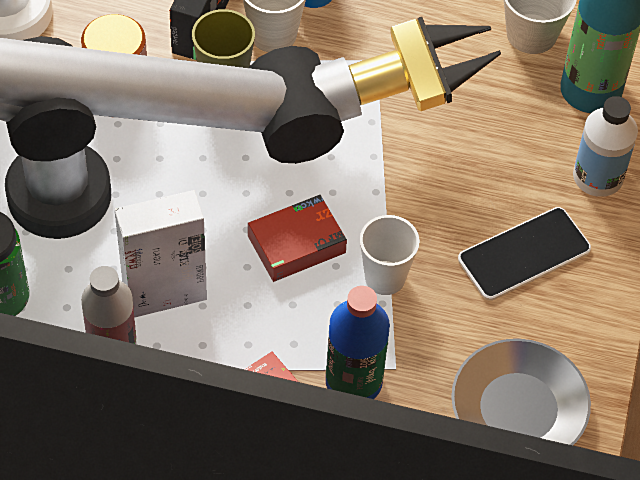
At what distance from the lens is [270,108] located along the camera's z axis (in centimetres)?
208.4

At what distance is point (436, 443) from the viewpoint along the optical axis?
1.433 m

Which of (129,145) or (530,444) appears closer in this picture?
(530,444)

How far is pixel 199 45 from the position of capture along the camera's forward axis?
2195 millimetres

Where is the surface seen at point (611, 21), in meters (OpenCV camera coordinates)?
(0.327, -0.245, 2.115)

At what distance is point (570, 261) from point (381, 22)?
1.329 ft

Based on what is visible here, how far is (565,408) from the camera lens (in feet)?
6.681

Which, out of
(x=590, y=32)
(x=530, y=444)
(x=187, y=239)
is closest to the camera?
(x=530, y=444)

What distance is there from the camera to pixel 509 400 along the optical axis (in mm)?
2044

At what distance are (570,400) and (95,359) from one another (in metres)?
0.738

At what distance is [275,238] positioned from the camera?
211.3 centimetres

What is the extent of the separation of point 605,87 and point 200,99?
0.500 m

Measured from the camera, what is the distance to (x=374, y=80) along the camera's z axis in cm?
211.7

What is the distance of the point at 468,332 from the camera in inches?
82.40

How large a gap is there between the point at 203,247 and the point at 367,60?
30.2 centimetres

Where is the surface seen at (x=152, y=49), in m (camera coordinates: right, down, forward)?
(-0.204, -0.232, 2.292)

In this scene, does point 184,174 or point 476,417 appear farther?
point 184,174
